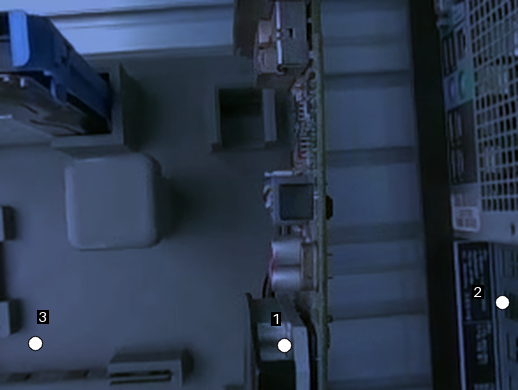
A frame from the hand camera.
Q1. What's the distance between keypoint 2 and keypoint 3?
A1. About 23.4 centimetres, straight-line.

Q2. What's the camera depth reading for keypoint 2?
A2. 33.6 centimetres or so.

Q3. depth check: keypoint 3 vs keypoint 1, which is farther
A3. That's keypoint 3.

